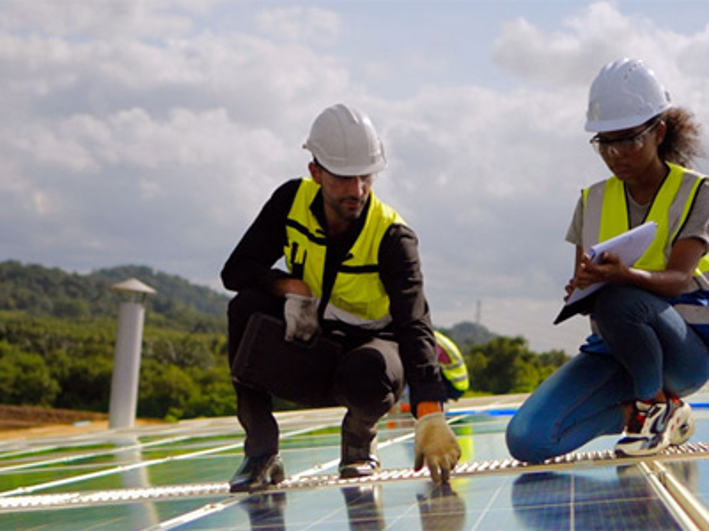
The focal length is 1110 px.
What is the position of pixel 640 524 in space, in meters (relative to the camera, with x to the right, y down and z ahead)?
(0.54, 0.49, 2.18)

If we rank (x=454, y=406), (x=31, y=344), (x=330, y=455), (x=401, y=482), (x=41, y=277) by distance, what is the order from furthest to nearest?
(x=41, y=277) > (x=31, y=344) > (x=454, y=406) > (x=330, y=455) > (x=401, y=482)

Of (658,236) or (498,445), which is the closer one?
(658,236)

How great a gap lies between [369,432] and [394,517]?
1.16m

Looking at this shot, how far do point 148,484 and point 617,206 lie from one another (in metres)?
1.95

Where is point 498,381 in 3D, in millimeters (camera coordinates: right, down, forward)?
(2668, 2168, 21212)

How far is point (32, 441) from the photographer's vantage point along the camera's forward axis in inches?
415

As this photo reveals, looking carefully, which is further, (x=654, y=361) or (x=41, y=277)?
(x=41, y=277)

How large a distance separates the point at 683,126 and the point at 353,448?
1.55 meters

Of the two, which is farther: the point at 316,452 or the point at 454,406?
the point at 454,406

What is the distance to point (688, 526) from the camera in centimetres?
209

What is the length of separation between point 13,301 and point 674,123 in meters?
65.4

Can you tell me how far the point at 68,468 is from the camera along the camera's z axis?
5.69 m

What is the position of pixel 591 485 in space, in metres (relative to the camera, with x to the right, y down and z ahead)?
(0.61, 0.57, 2.97)

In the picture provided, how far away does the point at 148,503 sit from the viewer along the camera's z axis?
3343 millimetres

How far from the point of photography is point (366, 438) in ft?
12.3

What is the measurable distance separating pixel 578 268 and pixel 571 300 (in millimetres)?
131

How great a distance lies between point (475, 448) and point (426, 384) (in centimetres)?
151

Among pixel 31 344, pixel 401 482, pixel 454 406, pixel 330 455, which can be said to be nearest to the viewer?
pixel 401 482

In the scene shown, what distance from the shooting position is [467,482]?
329 centimetres

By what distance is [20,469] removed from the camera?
5841 millimetres

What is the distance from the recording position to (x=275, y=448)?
366cm

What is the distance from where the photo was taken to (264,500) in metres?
3.25
